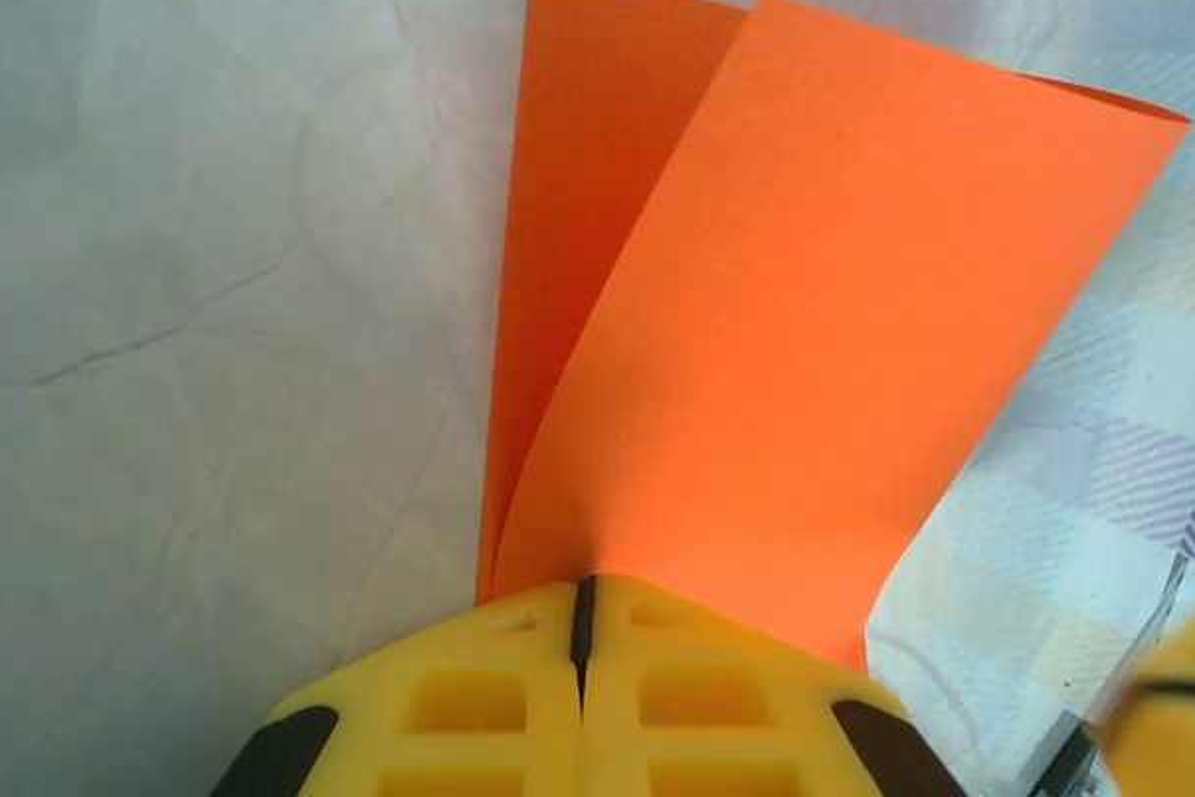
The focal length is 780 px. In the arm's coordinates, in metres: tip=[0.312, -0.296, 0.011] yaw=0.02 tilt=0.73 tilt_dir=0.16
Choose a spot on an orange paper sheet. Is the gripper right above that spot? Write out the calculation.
Orange paper sheet: at (806, 232)
Going straight down, the gripper lands at: (579, 618)
Gap right in the image ≈ 0.031 m
Gap up in the image ≈ 0.043 m
Image right, in the arm's axes = (cos(yaw), sin(yaw)) = (cos(0.02), sin(0.02)) = (1.000, 0.020)
Image up, in the arm's axes = (-sin(yaw), cos(yaw)) = (-0.020, 1.000)
Move = gap right × image right + gap up × image up = 0.031 × (1.000, 0.020) + 0.043 × (-0.020, 1.000) = (0.030, 0.044) m
New position = tip + move = (0.312, -0.296) + (0.030, 0.044) = (0.342, -0.252) m
Distance to move = √(0.030² + 0.044²) = 0.053 m
Lined up (within 0.02 m)? 0.053 ≥ 0.02, so no
